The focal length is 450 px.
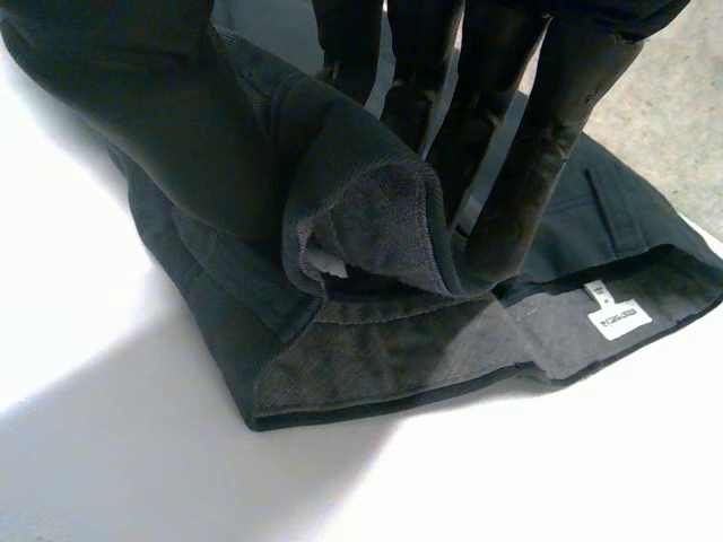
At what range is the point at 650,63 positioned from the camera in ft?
1.878

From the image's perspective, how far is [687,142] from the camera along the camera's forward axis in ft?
1.907

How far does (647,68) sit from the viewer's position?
576 millimetres

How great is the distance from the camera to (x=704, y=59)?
54.4cm

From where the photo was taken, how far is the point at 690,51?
54.8 cm

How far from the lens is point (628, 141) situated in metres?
0.615

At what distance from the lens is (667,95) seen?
0.575 meters

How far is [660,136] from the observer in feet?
1.949
